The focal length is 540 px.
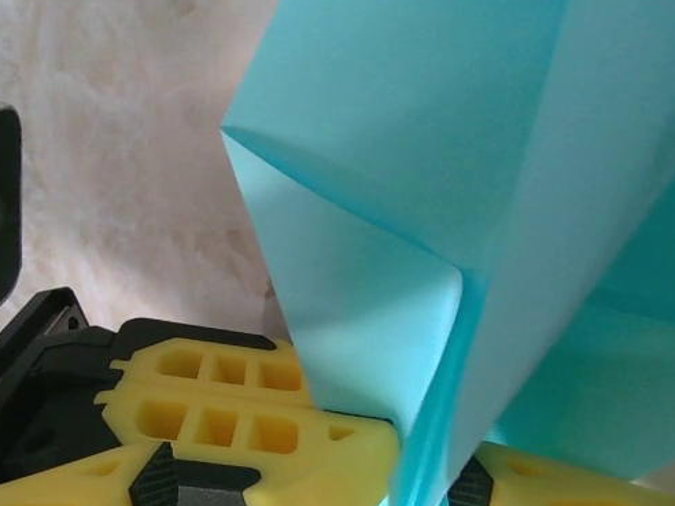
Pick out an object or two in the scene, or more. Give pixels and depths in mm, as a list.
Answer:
- paper (447,121): 89 mm

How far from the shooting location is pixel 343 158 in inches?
3.66

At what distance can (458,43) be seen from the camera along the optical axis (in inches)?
3.34

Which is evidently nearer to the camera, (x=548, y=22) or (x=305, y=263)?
(x=548, y=22)

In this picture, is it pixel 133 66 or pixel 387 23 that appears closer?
pixel 387 23

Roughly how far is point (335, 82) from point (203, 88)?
83 millimetres

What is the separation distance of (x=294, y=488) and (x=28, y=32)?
0.843ft

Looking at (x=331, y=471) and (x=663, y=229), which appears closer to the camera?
(x=663, y=229)

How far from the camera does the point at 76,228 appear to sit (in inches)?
10.42

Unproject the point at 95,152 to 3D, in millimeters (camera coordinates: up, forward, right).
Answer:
(43, 227, -104)

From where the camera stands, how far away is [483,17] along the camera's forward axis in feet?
0.27

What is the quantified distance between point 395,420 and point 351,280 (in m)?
0.04

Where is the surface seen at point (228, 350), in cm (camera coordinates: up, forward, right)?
(-2.4, 13.2, -2.7)

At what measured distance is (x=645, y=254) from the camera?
83 mm

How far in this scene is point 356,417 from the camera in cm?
11.8

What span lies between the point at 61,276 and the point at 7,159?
22.5cm

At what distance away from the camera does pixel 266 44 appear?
88 millimetres

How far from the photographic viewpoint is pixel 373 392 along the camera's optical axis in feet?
0.37
